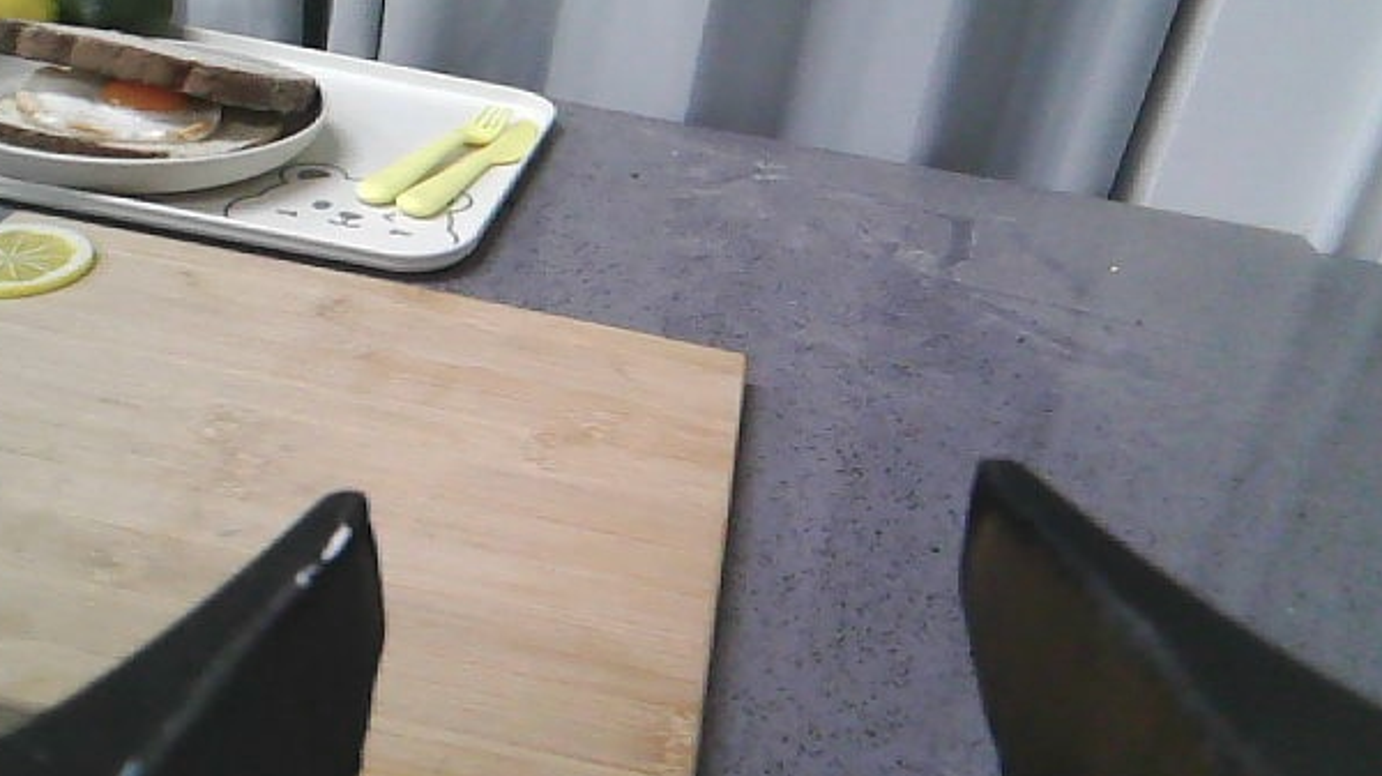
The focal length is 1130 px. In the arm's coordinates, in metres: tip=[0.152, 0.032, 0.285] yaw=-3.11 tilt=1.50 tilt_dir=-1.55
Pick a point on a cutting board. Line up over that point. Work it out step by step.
Cutting board: pixel (137, 424)
Going straight down, the gripper lands: below the picture
Error right in the picture ≈ -0.163 m
Error up in the picture ≈ 0.228 m
Picture right, in the arm's axes = (cos(yaw), sin(yaw)) = (cos(-3.11), sin(-3.11)) = (-1.000, -0.032)
Picture up, in the arm's axes = (-sin(yaw), cos(yaw)) = (0.032, -1.000)
Move = error right × picture right + error up × picture up = -0.163 × (-1.000, -0.032) + 0.228 × (0.032, -1.000) = (0.170, -0.223) m
New position = tip + move = (0.152, 0.032) + (0.170, -0.223) = (0.322, -0.191) m
Distance to move = √(0.170² + (-0.223)²) = 0.280 m
Already lined up (within 0.02 m)? 0.280 ≥ 0.02, so no
